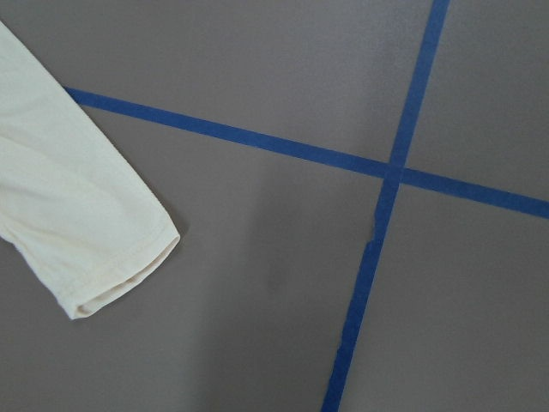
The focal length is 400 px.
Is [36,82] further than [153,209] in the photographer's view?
Yes

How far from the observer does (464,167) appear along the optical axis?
0.794 feet

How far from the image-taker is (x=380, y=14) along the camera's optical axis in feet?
0.85

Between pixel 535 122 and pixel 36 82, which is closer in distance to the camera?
pixel 535 122

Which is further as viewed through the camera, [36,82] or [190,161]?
[36,82]

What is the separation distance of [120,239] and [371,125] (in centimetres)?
18.4

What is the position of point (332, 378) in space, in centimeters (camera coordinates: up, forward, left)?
(-10.7, 24.4, -3.5)

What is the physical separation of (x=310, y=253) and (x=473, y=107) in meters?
0.14

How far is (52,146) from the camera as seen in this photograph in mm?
290

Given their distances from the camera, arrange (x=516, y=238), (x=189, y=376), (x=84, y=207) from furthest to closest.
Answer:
1. (x=84, y=207)
2. (x=189, y=376)
3. (x=516, y=238)

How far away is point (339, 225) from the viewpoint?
0.25m

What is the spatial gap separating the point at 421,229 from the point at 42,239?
0.846 ft

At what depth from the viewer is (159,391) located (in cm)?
26.1

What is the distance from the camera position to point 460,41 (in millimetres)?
249

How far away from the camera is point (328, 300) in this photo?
0.815 feet

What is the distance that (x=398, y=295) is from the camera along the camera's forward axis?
0.24 meters

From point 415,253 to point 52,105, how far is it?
276mm

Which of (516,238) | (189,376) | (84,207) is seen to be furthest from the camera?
(84,207)

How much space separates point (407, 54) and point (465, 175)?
8.5 centimetres

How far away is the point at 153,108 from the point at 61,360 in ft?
0.61

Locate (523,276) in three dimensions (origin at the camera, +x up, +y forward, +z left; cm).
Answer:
(-4.2, 23.1, -14.5)

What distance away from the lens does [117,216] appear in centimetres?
27.5

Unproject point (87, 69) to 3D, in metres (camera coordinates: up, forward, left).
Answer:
(0.099, 0.291, 0.138)
